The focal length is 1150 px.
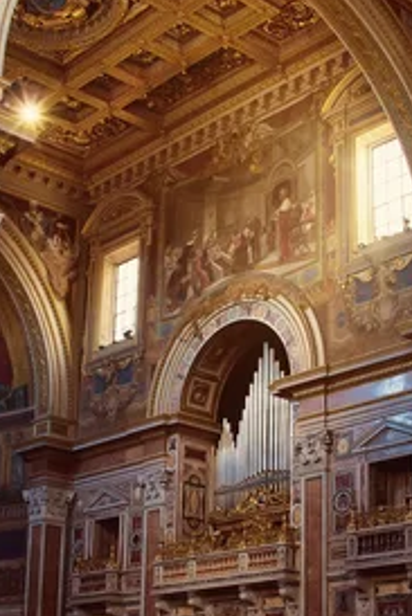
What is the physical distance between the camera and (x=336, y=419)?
19.0 meters

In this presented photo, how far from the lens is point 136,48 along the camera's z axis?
828 inches

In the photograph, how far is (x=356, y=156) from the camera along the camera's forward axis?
20.2 metres

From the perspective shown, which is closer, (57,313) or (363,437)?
(363,437)

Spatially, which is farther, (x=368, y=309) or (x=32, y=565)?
(x=32, y=565)

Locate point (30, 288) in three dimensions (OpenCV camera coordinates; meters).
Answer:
(-3.57, -0.37, 23.79)

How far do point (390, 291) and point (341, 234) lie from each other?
161 cm

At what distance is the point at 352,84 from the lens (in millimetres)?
20271

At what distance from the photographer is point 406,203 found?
19.3 meters

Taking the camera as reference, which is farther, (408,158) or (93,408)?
(93,408)

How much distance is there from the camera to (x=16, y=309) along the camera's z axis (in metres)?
24.3

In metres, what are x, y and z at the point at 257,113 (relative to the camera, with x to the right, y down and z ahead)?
(0.98, -3.63, 21.96)

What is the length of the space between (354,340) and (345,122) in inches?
156

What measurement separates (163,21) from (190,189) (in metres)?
3.89

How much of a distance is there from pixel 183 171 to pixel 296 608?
9181mm

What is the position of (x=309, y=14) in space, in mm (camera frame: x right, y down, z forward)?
(1772, -4967, 19998)

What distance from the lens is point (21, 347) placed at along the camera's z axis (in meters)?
24.7

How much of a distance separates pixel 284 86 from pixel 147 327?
17.6 feet

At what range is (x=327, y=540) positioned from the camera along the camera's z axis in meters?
18.4

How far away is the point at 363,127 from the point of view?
65.7 feet

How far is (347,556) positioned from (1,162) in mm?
8442
